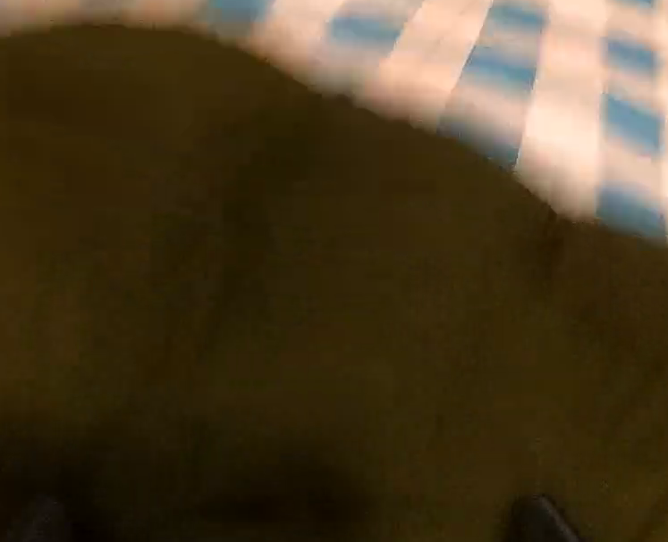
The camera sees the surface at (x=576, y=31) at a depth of 18 inches.
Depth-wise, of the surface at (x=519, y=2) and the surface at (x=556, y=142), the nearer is the surface at (x=556, y=142).
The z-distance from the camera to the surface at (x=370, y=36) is 16 inches.
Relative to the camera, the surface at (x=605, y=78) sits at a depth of 16 inches.
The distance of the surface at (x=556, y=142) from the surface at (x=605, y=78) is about 5 inches.
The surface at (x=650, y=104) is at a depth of 15 inches.
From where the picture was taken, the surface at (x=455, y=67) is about 15 inches away.
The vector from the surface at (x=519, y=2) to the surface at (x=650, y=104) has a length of 6 inches.
